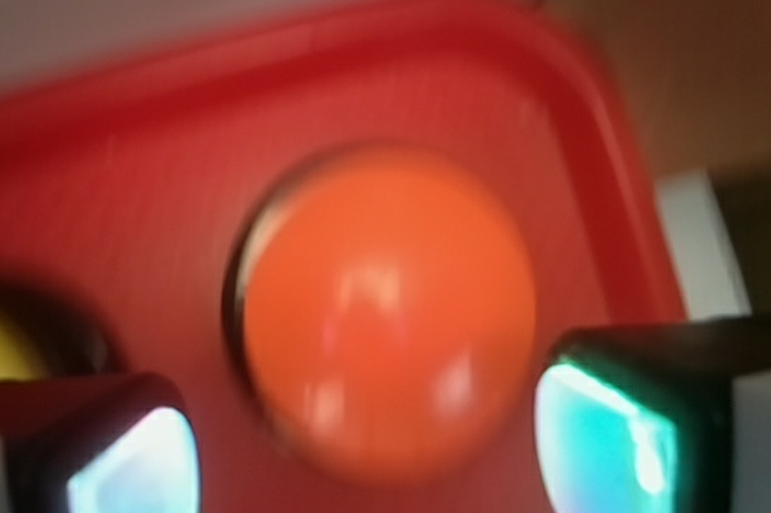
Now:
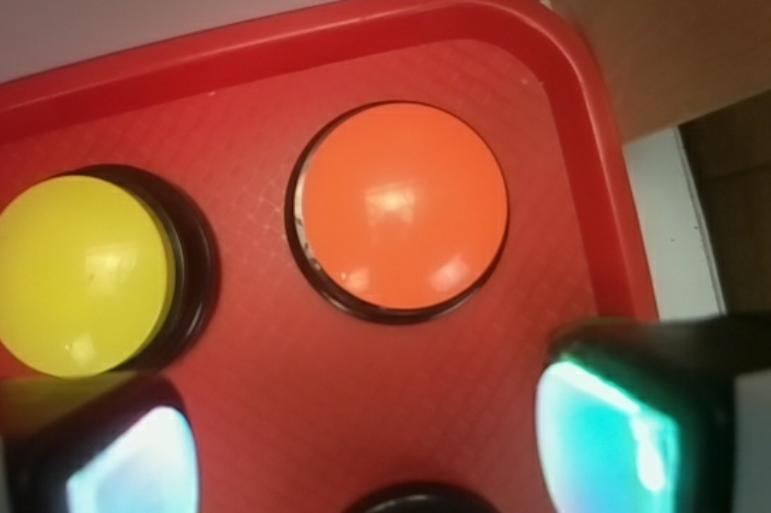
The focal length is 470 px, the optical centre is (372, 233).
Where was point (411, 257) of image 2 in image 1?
[412, 369]
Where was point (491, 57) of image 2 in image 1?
[480, 77]
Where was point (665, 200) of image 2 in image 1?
[696, 240]
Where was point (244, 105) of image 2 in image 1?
[159, 156]
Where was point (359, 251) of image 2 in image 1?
[336, 369]
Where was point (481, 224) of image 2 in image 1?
[504, 311]
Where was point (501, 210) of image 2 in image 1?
[528, 288]
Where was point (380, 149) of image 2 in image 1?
[356, 216]
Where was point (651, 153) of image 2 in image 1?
[675, 185]
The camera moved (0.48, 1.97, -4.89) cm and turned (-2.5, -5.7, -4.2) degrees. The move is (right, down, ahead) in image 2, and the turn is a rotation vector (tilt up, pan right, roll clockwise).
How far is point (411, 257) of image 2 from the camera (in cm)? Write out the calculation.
Same point in image 1: (412, 369)
Lens distortion: small
With the camera's turn undone = (412, 369) rotated by (2.5, 5.7, 4.2) degrees = (449, 353)
Disparity in y = 353 - 257 = 96 px
Pixels from centre = 353 - 233 = 120 px
Depth = (focal length · move down - pixels from centre · move ahead) / disparity = (470 · 1.97 - 120 · (-4.89)) / 96 = (925.9 - (-586.8)) / 96 = 1512.7 / 96 = 15.8 cm
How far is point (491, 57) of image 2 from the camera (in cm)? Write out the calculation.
Same point in image 1: (480, 77)
Lens distortion: small
With the camera's turn undone = (480, 77) rotated by (2.5, 5.7, 4.2) degrees = (545, 59)
Disparity in x = 545 - 491 = 54 px
Pixels from centre = 545 - 372 = 173 px
Depth = (focal length · move right - pixels from centre · move ahead) / disparity = (470 · 0.48 - 173 · (-4.89)) / 54 = (225.6 - (-845.97)) / 54 = 1071.57 / 54 = 19.8 cm
